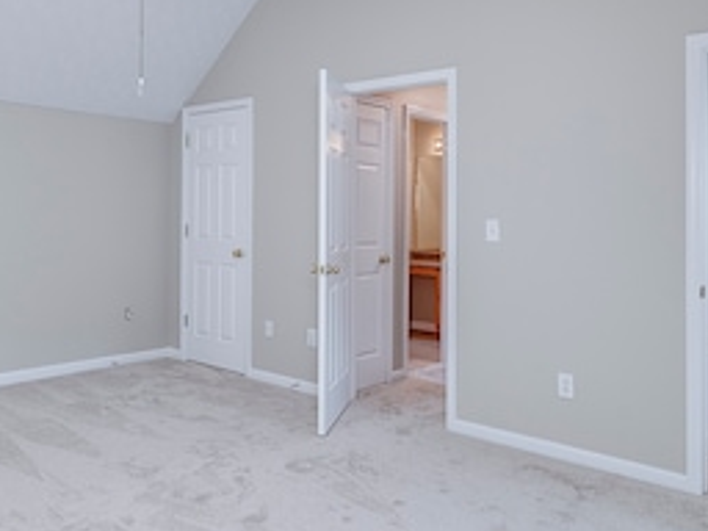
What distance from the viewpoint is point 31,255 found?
205 inches

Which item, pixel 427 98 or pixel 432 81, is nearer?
pixel 432 81

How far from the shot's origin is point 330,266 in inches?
167

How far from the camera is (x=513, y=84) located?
4.04m

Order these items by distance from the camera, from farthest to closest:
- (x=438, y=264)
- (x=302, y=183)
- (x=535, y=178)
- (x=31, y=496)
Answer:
1. (x=438, y=264)
2. (x=302, y=183)
3. (x=535, y=178)
4. (x=31, y=496)

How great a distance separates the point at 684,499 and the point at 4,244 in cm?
462

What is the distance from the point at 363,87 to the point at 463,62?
0.76 meters

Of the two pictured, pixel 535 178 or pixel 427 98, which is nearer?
pixel 535 178

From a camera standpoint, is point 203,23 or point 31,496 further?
point 203,23

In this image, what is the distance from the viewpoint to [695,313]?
3.57 meters

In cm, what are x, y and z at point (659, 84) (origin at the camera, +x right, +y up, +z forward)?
(151, 94, 359)

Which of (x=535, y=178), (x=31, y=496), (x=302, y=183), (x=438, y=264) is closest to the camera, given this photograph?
(x=31, y=496)

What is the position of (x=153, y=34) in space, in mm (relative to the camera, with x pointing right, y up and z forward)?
(-1569, 1795, 5038)

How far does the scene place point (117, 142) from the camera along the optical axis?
225 inches

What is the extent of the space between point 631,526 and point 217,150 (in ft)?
13.2

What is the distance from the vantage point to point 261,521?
9.96 ft

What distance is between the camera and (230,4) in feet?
17.0

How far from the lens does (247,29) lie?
17.8 feet

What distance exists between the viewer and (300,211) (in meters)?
5.19

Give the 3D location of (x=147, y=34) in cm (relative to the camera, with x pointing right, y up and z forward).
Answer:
(-160, 179, 501)

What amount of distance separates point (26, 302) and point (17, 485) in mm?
2266

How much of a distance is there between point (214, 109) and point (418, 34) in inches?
81.6

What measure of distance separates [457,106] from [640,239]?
4.23 ft
